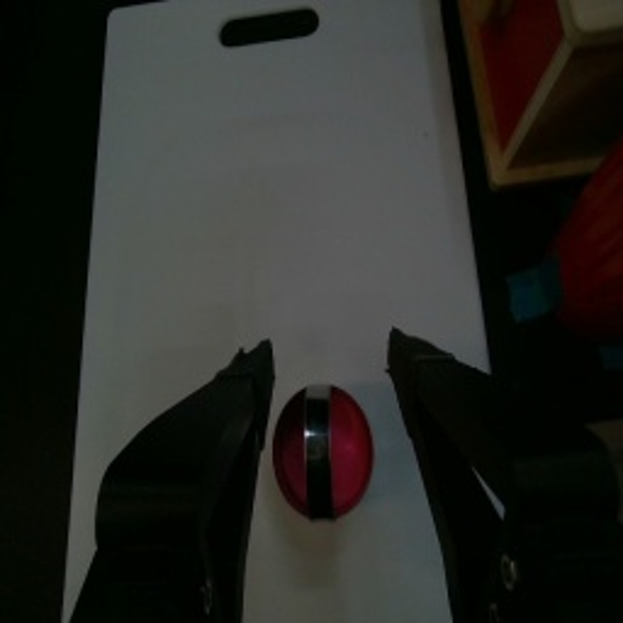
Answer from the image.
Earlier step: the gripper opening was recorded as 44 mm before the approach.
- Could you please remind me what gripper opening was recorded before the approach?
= 44 mm
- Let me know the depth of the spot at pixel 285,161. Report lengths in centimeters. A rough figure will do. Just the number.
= 27
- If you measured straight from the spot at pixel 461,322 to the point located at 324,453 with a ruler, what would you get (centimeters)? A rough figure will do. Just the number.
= 12
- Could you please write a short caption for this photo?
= A black two-fingered gripper reaches around a small rounded object on a pale board in dim light.
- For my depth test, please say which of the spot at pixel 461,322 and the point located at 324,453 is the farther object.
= spot at pixel 461,322
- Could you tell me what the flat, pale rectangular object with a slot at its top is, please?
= A white cutting board
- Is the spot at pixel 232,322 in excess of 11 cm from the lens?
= Yes.
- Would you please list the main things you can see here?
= A black gripper, a pinkish-red oval object with a shiny band, a white board with a handle slot, part of a wooden item with a red panel, and a red object with blue patches beside it.
